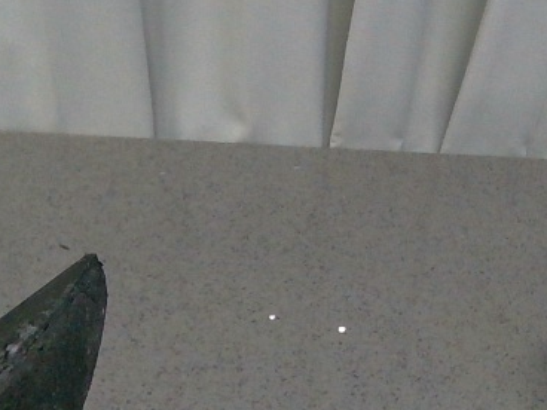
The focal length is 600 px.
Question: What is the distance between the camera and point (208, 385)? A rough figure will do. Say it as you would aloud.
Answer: forty-one centimetres

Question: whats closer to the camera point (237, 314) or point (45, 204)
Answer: point (237, 314)

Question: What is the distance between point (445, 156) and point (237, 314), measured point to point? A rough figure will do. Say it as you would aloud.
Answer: thirty-three centimetres

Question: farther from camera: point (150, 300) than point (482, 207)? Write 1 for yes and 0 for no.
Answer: 0

